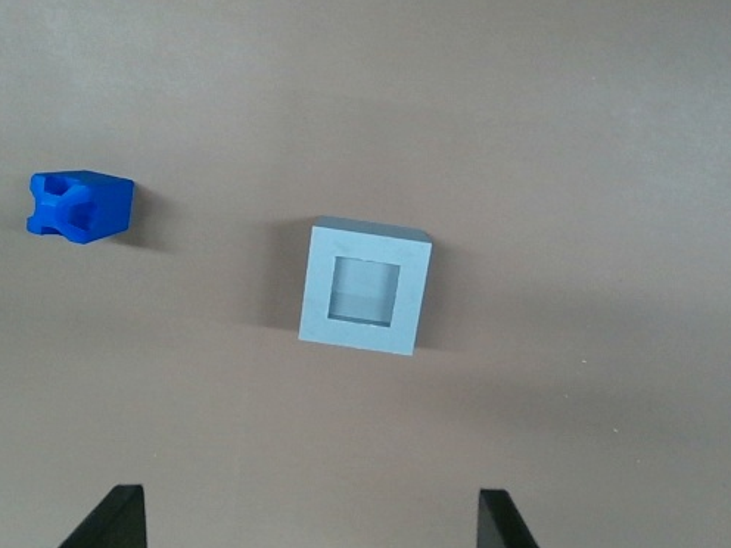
Could you check which is nearer to the camera, the spot at (322,520) or the spot at (350,2)?
a) the spot at (350,2) b) the spot at (322,520)
=> a
The spot at (470,305) to the spot at (128,114), how far?
a) 0.341 m b) 0.577 m
=> a
Estimate the distance between the camera and the spot at (128,114).
a) 0.124 m b) 0.482 m c) 0.195 m d) 0.307 m
=> b
Depth estimate for the spot at (298,385), please.
a) 0.529 m b) 0.320 m c) 0.194 m d) 0.117 m
=> a
